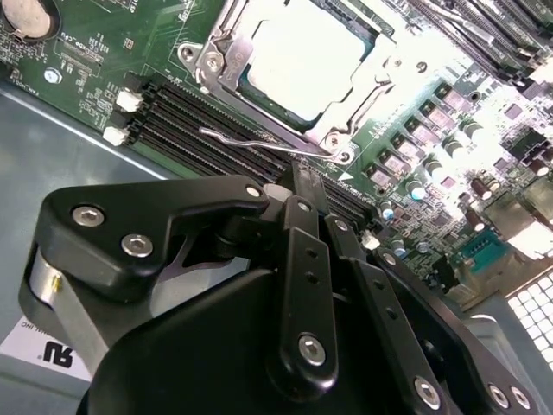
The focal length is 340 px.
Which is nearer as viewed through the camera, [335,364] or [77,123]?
[335,364]

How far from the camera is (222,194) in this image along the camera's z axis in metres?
0.105

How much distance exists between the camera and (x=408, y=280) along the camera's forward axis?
0.376 ft

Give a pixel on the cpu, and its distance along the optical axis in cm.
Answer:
(298,56), 15.3 cm

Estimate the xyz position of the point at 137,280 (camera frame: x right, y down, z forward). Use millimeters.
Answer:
(-28, 16, 70)

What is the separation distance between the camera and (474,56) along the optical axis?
0.155 m

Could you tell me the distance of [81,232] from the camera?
0.229 feet

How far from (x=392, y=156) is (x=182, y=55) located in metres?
0.116

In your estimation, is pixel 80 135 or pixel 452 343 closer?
pixel 452 343

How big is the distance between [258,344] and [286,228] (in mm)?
42

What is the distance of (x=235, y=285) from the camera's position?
3.24 inches

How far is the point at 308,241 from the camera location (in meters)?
0.100

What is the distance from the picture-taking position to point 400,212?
0.205m

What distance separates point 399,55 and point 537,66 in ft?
0.187

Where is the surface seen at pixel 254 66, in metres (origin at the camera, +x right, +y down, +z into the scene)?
(-0.010, -0.063, 0.156)

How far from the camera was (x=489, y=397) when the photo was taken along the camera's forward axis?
3.06 inches

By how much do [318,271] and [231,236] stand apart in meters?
0.034
